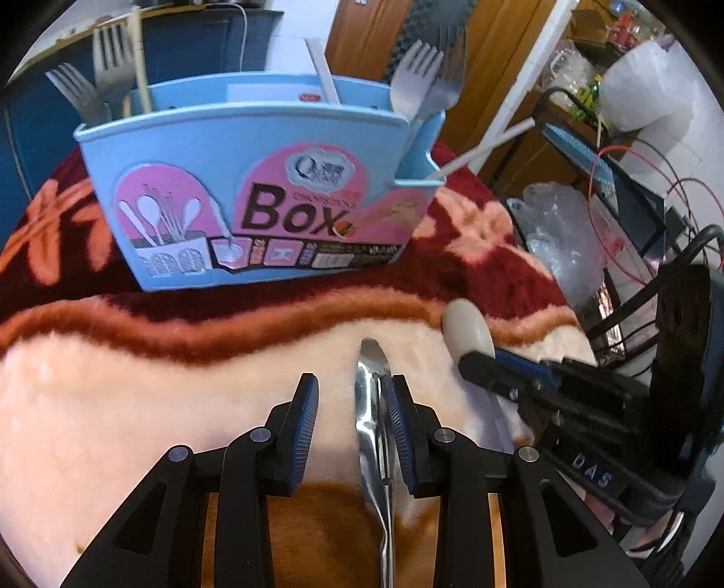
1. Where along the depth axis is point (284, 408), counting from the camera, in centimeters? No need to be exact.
10 centimeters.
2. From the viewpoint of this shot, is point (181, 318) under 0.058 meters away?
No.
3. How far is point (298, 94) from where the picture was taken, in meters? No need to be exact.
0.12 meters.
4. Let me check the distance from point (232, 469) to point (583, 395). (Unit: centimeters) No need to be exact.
18 centimeters.
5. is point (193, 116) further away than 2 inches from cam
Yes.
